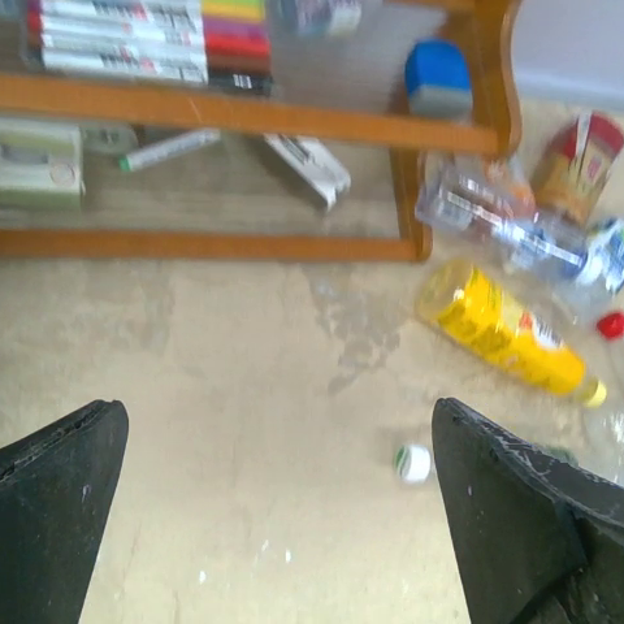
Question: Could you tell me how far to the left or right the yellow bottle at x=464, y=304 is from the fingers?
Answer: right 0.147 metres

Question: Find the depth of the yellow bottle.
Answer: ~0.493 metres

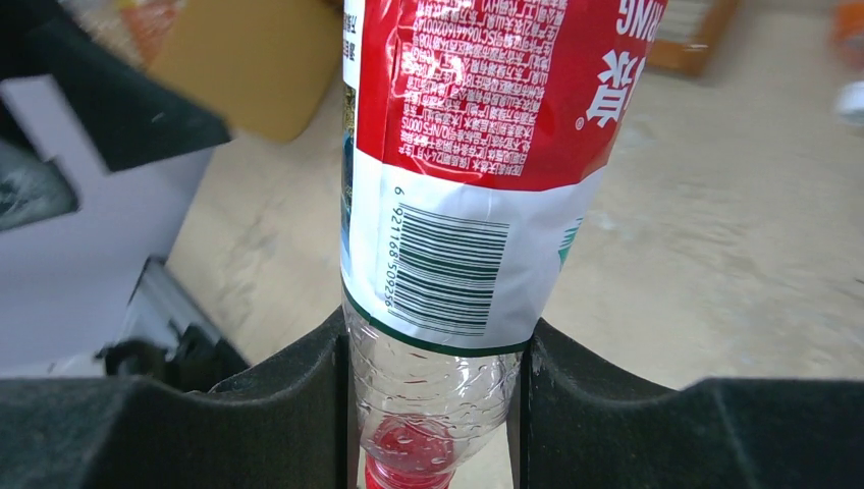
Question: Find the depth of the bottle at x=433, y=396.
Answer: ~0.101 metres

